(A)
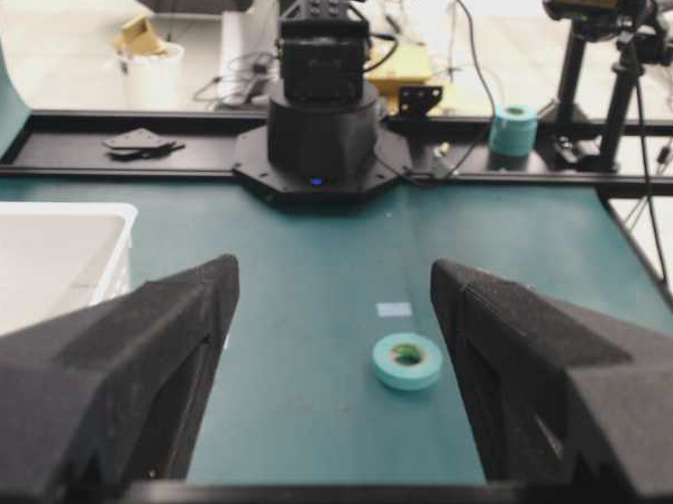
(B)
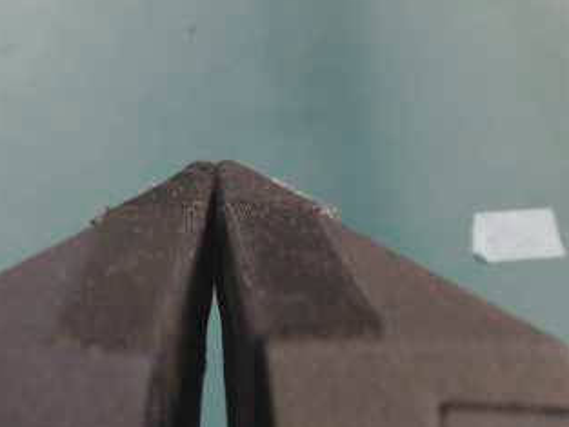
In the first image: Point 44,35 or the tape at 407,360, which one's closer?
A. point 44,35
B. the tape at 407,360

B.

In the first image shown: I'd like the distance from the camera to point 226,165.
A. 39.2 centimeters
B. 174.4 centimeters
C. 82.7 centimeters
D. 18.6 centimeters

C.

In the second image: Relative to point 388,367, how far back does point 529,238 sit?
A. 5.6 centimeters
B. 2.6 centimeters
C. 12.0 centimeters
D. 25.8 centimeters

D.

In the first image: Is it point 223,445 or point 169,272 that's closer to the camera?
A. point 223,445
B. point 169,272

A.

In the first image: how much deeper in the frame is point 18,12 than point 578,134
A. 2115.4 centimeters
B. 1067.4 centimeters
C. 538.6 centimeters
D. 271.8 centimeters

D.

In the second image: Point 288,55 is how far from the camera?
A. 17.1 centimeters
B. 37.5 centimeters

B.

